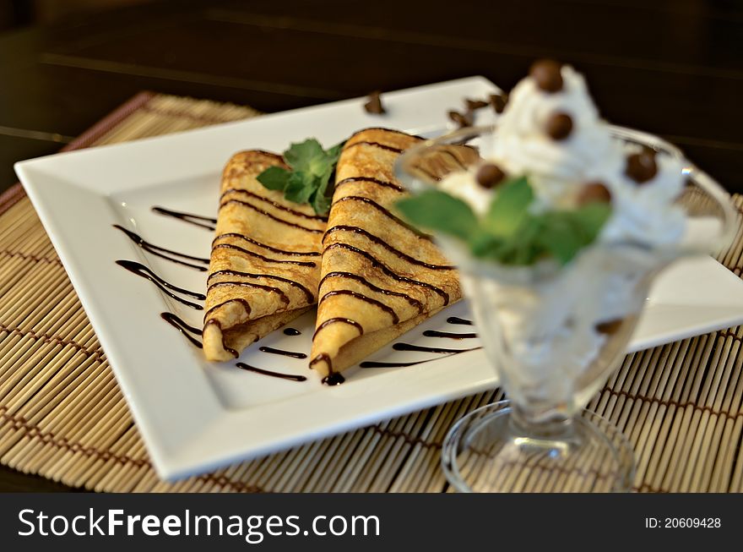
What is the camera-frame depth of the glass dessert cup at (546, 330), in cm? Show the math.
Edge pixels: (607, 126), (607, 491)
Physical size across the view ≈ 13.3 cm
Size in the image = 491 − 126 = 365 px
Focal length ≈ 1510 px
Depth = focal length × physical size / size in the image = 1510 × 13.3 / 365 = 55.0 cm
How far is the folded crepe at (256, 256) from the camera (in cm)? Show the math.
Edge pixels: (254, 150), (227, 361)
Physical size across the view ≈ 9.7 cm
Size in the image = √((254 − 227)² + (361 − 150)²) = 213 px
Depth = focal length × physical size / size in the image = 1510 × 9.7 / 213 = 68.8 cm
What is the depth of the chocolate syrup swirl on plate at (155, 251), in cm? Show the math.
Edge pixels: (113, 227), (209, 263)
Physical size across the view ≈ 4.9 cm
Size in the image = √((209 − 113)² + (263 − 227)²) = 103 px
Depth = focal length × physical size / size in the image = 1510 × 4.9 / 103 = 71.8 cm
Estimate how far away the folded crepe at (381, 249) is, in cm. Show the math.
Edge pixels: (367, 128), (340, 373)
Physical size across the view ≈ 10.9 cm
Size in the image = √((367 − 340)² + (373 − 128)²) = 246 px
Depth = focal length × physical size / size in the image = 1510 × 10.9 / 246 = 66.9 cm
